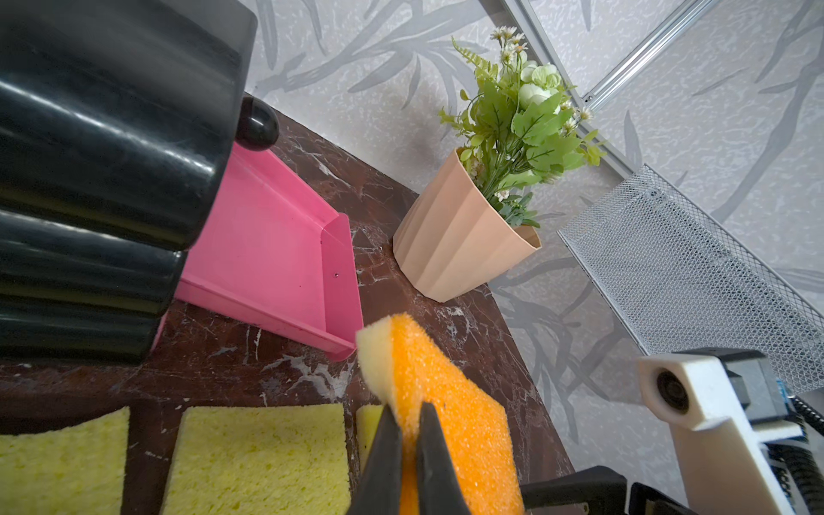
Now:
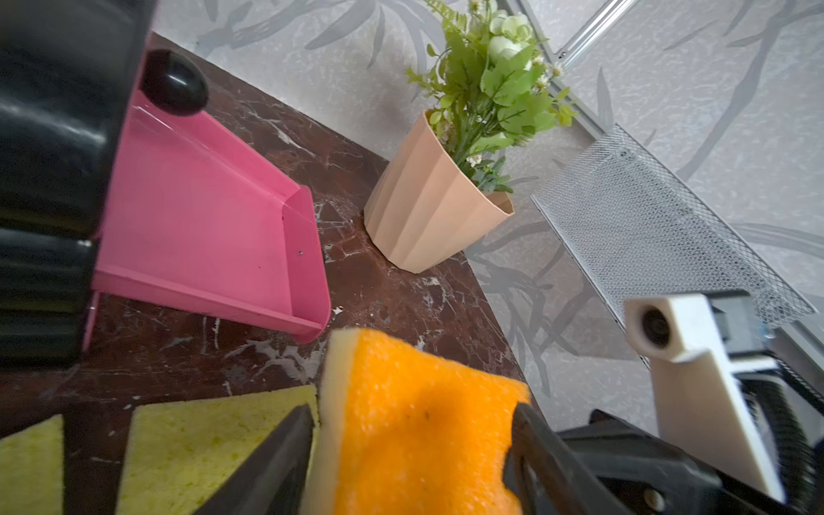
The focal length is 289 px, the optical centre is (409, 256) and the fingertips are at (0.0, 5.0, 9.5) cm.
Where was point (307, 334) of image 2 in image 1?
[339, 353]
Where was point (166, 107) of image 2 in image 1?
[243, 142]
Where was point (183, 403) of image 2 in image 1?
[226, 409]
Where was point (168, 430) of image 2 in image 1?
[212, 433]
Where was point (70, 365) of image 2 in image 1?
[138, 363]
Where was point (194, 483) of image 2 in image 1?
[231, 488]
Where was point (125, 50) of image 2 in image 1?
[232, 100]
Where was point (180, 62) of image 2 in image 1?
[260, 107]
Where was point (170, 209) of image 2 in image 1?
[231, 229]
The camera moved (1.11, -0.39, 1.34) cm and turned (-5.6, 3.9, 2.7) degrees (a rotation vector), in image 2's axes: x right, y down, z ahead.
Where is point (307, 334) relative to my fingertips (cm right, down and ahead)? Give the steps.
Same point in image 1: (339, 353)
Lens distortion: small
Without the rotation = (339, 353) rotated by (5.6, -3.9, -2.7) degrees = (324, 328)
Shift in x = 324 - 307 = 17 px
Pixels from centre = 324 - 409 = -85 px
Depth = (focal length * move right - pixels from centre * move ahead) / shift = (289 * 1.11 - (-85) * 1.34) / 17 = (320.79 - (-113.9)) / 17 = 434.69 / 17 = 25.6 cm
Right of the camera: about -9.1 cm
Down from the camera: about 6.5 cm
Offset = (right, down, depth) - fingertips = (-9.1, 6.5, 25.6) - (0.0, 5.0, 9.5) = (-9.1, 1.5, 16.1) cm
Between the fingers? no
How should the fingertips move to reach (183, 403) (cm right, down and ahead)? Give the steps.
Same point in image 1: (226, 409)
Lens distortion: small
Without the rotation = (226, 409) rotated by (5.6, -3.9, -2.7) degrees = (214, 389)
Shift in x = 214 - 183 = 31 px
Pixels from centre = 214 - 409 = -195 px
Depth = (focal length * move right - pixels from centre * move ahead) / shift = (289 * 1.11 - (-195) * 1.34) / 31 = (320.79 - (-261.3)) / 31 = 582.09 / 31 = 18.8 cm
Right of the camera: about -14.8 cm
Down from the camera: about 9.0 cm
Offset = (right, down, depth) - fingertips = (-14.8, 9.0, 18.8) - (0.0, 5.0, 9.5) = (-14.8, 4.0, 9.3) cm
Between the fingers? no
